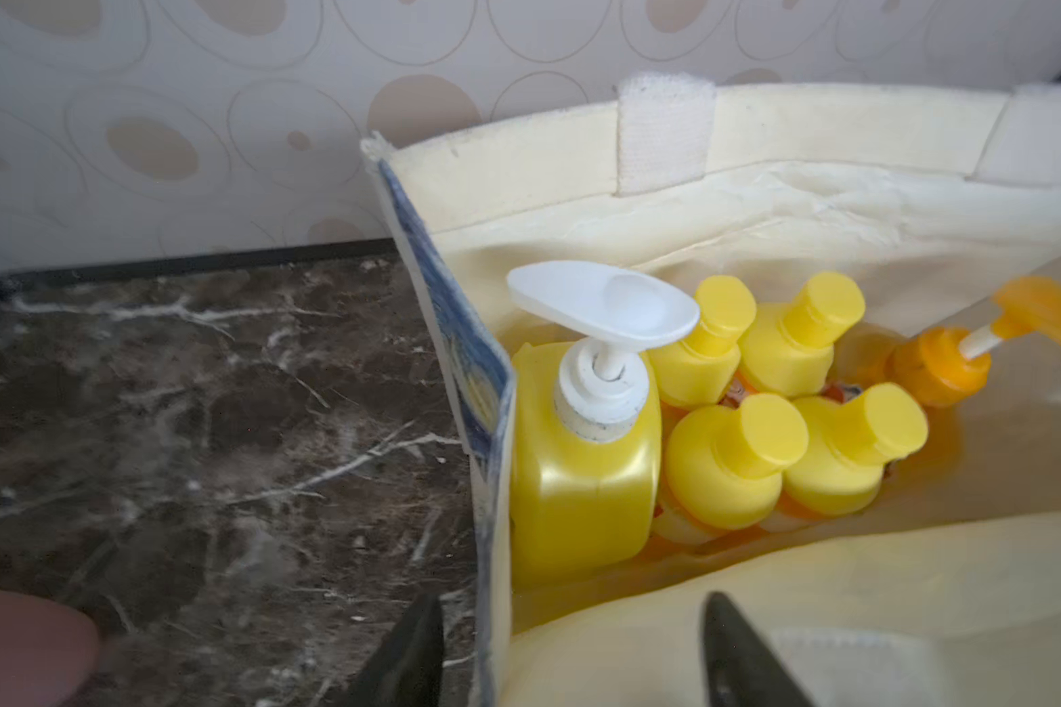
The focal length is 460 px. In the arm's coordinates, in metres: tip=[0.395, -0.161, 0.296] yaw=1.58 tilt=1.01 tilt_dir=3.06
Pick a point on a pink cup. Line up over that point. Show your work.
Pink cup: pixel (40, 661)
Where the gripper would land: (518, 639)
Error right in the picture ≈ -0.272 m
Error up in the picture ≈ -0.010 m
Picture right, in the arm's axes = (cos(yaw), sin(yaw)) = (cos(1.58), sin(1.58)) = (-0.009, 1.000)
Picture up, in the arm's axes = (-sin(yaw), cos(yaw)) = (-1.000, -0.009)
Move = error right · picture right + error up · picture up = -0.272 · (-0.009, 1.000) + (-0.010) · (-1.000, -0.009) = (0.012, -0.272) m
New position = tip + move = (0.395, -0.161) + (0.012, -0.272) = (0.407, -0.433) m
Length of the move = √(0.012² + (-0.272)²) = 0.272 m
Already lined up (within 0.02 m)? 0.272 ≥ 0.02, so no
